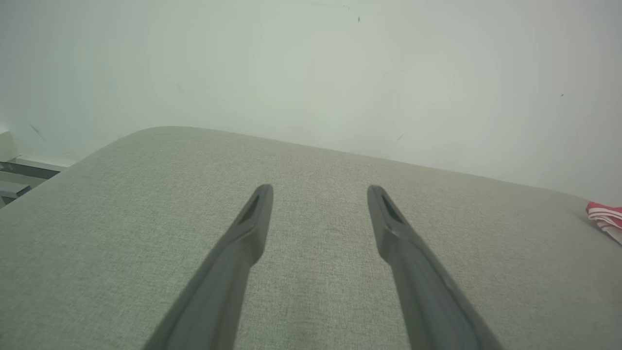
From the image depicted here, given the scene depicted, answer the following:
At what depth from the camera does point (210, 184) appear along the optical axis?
30.1 centimetres

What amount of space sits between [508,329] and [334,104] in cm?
54.3

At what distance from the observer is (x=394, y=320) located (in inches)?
7.68

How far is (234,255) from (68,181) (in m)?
0.35

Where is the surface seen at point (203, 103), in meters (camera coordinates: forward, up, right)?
(0.606, 0.213, -0.283)

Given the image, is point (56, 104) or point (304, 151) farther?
point (56, 104)

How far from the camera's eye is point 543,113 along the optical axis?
0.61m

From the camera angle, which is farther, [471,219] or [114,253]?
[471,219]

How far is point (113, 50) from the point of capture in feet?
1.76

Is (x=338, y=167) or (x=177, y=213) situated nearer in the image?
(x=177, y=213)

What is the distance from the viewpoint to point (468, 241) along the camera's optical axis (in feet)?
0.94

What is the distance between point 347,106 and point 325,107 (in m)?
0.06

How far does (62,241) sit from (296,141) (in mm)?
519

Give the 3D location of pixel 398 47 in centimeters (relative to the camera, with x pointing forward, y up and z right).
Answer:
(54.0, 32.1, 20.1)

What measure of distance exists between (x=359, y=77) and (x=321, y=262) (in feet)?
1.63

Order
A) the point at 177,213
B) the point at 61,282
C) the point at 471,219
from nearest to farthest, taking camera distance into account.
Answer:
the point at 61,282 → the point at 177,213 → the point at 471,219

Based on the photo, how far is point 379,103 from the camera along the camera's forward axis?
604 mm

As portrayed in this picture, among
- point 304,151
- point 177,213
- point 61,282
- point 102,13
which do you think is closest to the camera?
point 61,282

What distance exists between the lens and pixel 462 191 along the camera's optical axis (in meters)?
0.40

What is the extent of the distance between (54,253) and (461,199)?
507 mm

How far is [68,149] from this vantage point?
2.174 feet

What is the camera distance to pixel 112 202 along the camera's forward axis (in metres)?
0.25

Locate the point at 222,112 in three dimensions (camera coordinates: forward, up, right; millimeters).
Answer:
(617, 194, -236)
